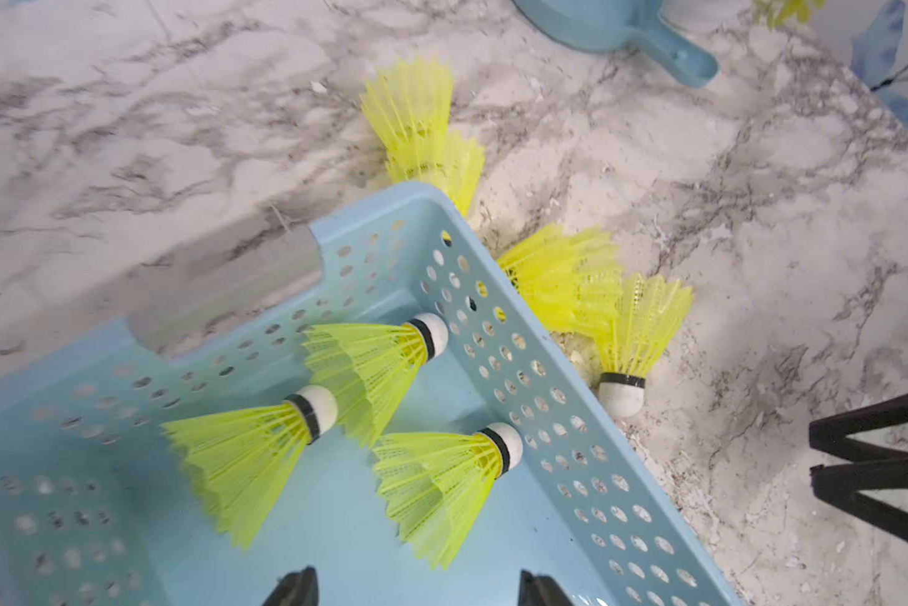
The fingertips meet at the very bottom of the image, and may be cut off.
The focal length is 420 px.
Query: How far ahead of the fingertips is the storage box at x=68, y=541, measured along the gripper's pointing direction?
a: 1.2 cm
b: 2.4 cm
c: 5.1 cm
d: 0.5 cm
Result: c
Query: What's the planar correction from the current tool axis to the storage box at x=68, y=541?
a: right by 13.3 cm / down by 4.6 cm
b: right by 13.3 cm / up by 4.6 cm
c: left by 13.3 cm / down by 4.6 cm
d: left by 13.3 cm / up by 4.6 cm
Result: c
